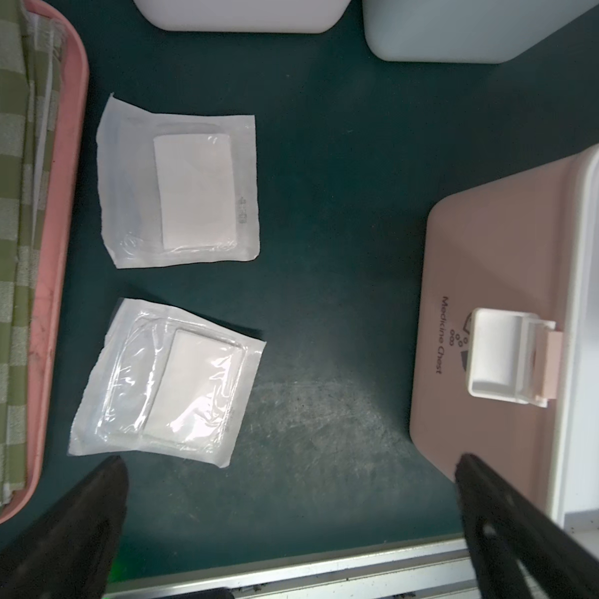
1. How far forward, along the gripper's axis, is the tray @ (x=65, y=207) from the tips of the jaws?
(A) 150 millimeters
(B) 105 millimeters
A
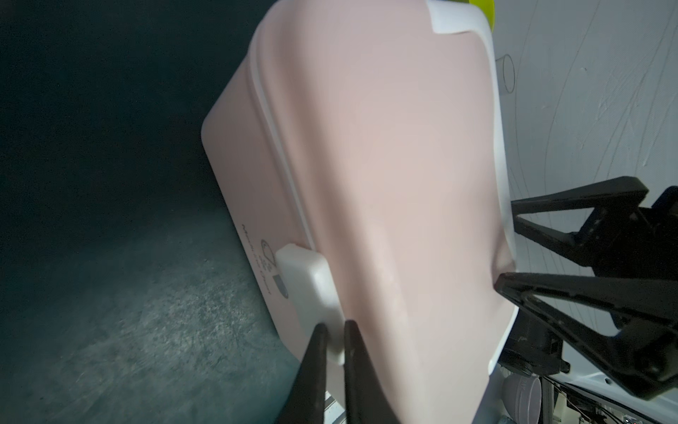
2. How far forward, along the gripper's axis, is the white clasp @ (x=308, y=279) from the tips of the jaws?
8 millimeters
